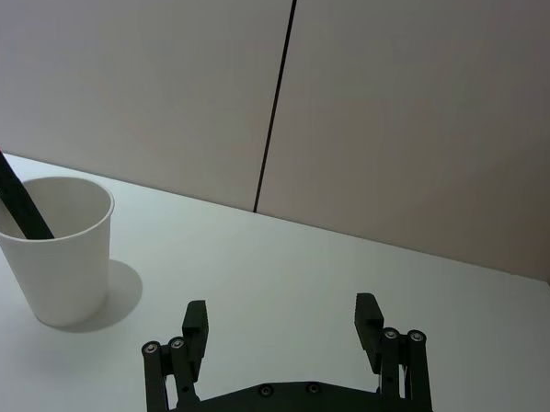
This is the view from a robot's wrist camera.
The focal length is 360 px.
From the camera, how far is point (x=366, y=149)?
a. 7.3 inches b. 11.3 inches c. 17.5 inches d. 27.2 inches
c.

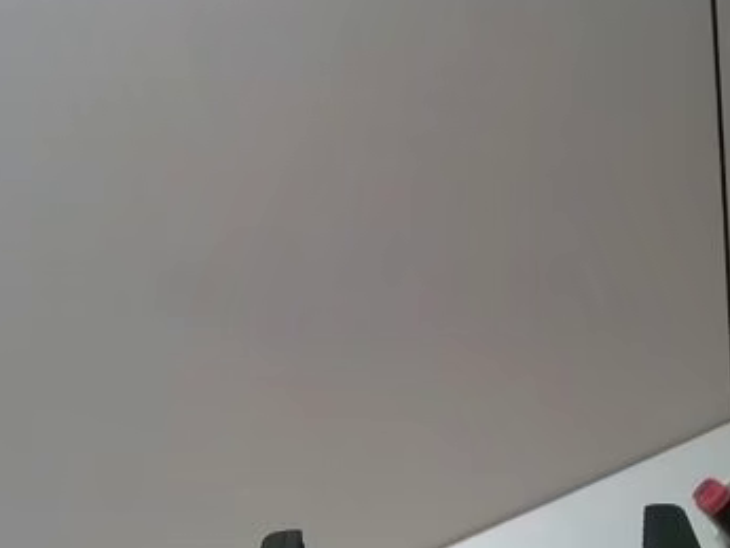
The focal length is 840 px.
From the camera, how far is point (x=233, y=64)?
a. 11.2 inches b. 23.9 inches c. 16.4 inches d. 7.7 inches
c.

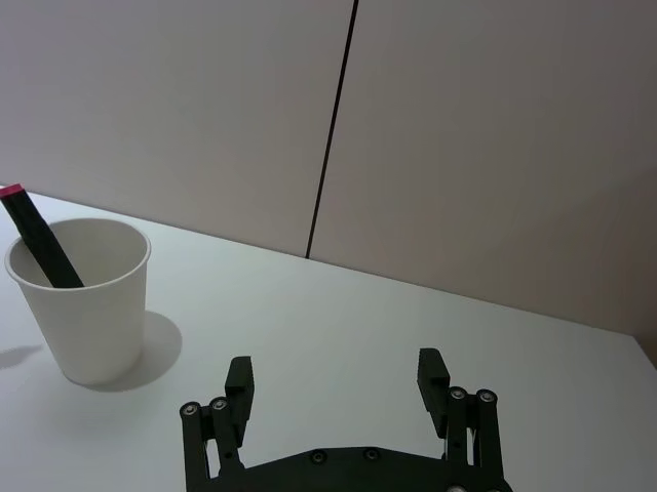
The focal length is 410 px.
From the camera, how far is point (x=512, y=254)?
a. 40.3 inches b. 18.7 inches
b.

